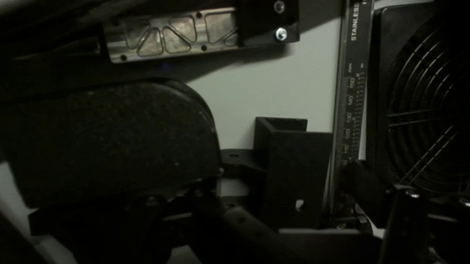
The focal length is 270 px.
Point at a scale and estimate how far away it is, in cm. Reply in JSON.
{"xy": [356, 22], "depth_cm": 15.0}
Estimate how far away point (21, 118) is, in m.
0.103
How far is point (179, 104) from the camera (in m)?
0.107
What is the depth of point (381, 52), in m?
0.151
